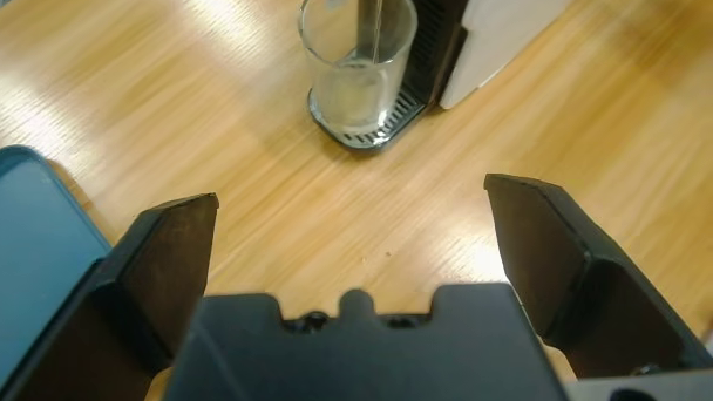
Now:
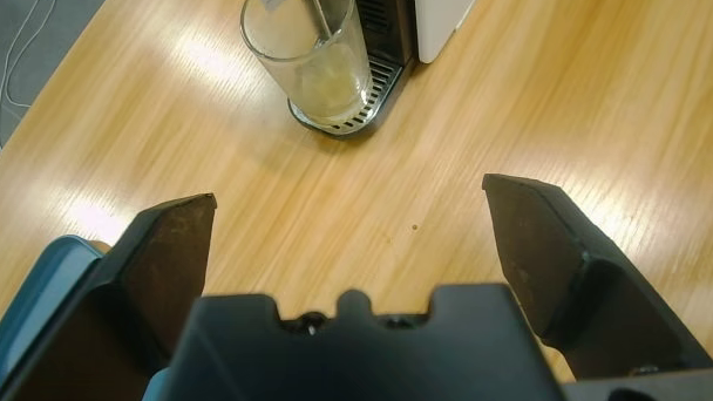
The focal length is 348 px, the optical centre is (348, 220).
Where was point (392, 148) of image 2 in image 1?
[390, 173]
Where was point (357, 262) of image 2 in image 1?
[326, 269]
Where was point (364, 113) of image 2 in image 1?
[376, 133]
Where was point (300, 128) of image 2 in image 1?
[310, 123]
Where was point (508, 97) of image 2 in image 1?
[503, 165]
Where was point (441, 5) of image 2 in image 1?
[478, 65]
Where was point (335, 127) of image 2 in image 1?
[346, 136]
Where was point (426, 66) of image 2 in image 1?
[442, 111]
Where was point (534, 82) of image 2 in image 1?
[528, 160]
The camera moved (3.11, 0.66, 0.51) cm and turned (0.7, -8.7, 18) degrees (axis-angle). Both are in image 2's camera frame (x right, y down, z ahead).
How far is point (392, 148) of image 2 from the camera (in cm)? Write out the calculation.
Same point in image 1: (390, 173)
Lens distortion: small
Corrected for the turn = (390, 173) rotated by (-0.7, 8.7, -18) degrees = (427, 157)
Disparity in x = 427 - 392 = 35 px
Pixels from centre = 427 - 348 = 79 px
Depth = (focal length * move right - pixels from centre * move ahead) / disparity = (348 * 3.11 - 79 * 0.51) / 35 = (1082.28 - 40.29) / 35 = 1041.99 / 35 = 29.8 cm
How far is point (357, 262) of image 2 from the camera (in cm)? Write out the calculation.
Same point in image 1: (326, 269)
Lens distortion: small
Corrected for the turn = (326, 269) rotated by (-0.7, 8.7, -18) degrees = (395, 270)
Disparity in x = 395 - 357 = 38 px
Pixels from centre = 395 - 348 = 47 px
Depth = (focal length * move right - pixels from centre * move ahead) / disparity = (348 * 3.11 - 47 * 0.51) / 38 = (1082.28 - 23.97) / 38 = 1058.31 / 38 = 27.9 cm
